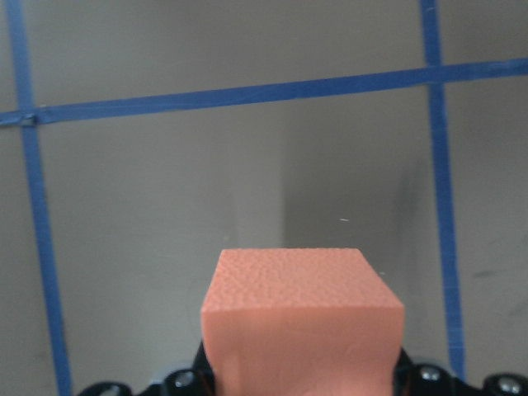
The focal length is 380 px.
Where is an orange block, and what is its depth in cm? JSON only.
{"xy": [301, 322], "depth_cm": 11.7}
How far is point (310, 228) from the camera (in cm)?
22.9
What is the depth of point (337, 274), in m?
0.14
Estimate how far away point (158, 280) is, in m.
0.23
